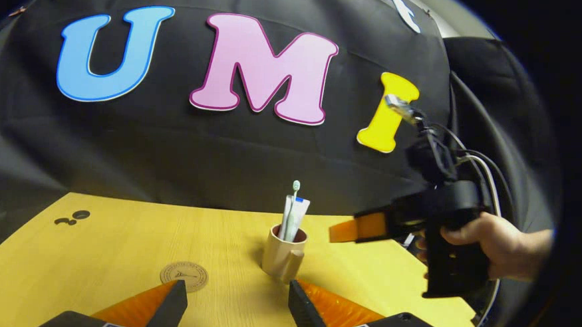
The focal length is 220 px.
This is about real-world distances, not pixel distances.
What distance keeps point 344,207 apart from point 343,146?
0.265 metres

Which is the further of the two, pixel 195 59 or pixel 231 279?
pixel 195 59

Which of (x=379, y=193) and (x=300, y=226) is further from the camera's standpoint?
(x=379, y=193)

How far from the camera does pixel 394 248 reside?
0.585m

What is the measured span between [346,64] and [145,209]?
75.1 cm

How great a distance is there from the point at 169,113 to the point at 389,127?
2.220 feet

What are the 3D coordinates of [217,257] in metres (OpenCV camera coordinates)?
(-0.144, 0.220, 0.378)

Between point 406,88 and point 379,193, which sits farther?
point 379,193

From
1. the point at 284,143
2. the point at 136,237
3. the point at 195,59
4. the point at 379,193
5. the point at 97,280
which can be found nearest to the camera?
the point at 97,280

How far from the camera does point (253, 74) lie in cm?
48.3

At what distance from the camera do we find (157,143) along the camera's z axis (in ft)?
1.474

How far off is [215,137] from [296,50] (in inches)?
13.74

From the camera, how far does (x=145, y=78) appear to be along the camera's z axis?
372 millimetres

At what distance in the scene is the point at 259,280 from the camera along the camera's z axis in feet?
1.115

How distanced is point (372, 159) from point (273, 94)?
0.426 m

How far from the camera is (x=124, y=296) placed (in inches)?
7.30

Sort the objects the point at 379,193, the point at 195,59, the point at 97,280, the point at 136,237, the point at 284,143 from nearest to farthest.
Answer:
the point at 97,280
the point at 136,237
the point at 195,59
the point at 284,143
the point at 379,193

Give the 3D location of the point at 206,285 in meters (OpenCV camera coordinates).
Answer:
(-0.135, 0.237, 0.286)

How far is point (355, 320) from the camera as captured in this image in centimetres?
8.1

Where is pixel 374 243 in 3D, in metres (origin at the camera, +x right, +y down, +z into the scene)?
(0.275, 0.269, 0.593)

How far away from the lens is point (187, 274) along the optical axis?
0.299m

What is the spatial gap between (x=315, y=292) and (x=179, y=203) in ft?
1.799

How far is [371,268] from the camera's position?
0.450m
